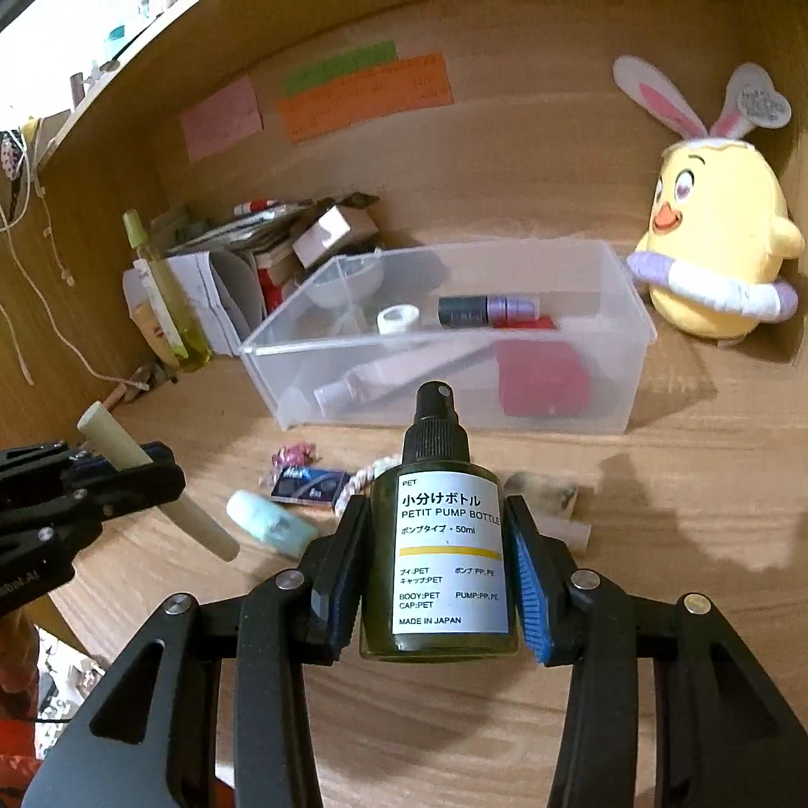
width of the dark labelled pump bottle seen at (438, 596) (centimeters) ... 3.3
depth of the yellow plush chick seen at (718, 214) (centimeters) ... 19.0
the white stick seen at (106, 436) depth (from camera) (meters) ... 0.112
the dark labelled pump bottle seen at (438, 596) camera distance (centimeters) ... 7.8
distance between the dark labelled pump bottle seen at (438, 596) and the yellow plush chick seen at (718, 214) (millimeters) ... 294
